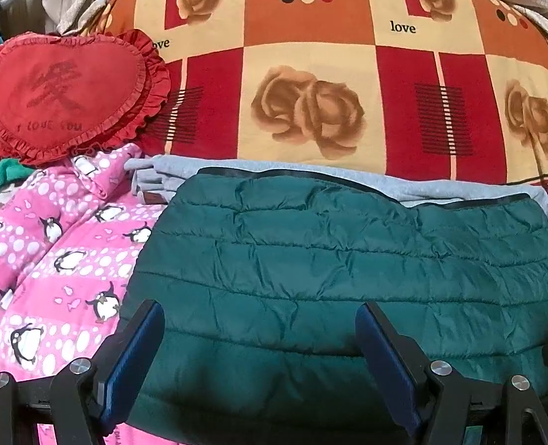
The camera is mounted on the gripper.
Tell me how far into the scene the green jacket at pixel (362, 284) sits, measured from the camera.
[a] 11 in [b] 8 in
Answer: [b] 8 in
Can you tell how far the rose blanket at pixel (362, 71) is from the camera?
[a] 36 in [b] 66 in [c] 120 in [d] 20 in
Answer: [d] 20 in
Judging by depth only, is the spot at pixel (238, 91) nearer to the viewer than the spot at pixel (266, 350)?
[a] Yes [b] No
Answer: [b] No
